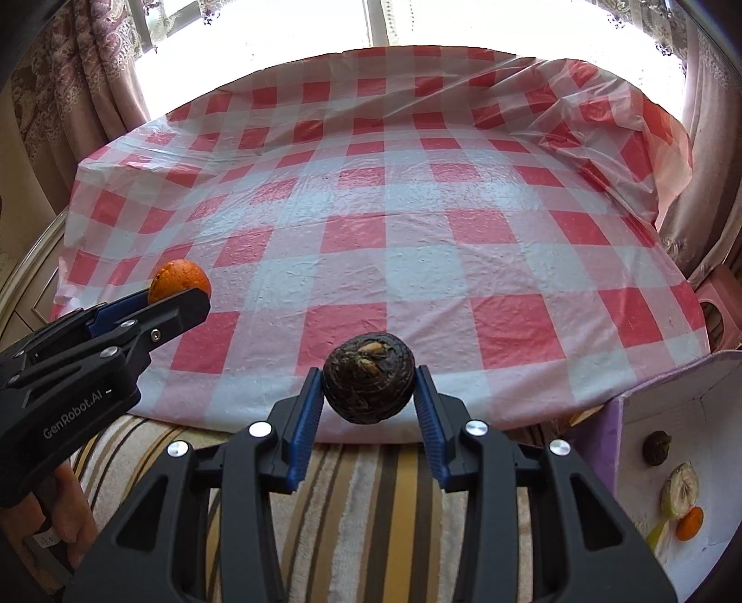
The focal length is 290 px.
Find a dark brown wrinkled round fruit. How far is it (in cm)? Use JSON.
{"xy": [368, 376], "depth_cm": 10.7}
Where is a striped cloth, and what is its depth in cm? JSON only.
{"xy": [371, 509], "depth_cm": 10.8}
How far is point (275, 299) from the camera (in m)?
0.211
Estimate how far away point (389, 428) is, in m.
0.140
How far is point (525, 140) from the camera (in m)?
0.370
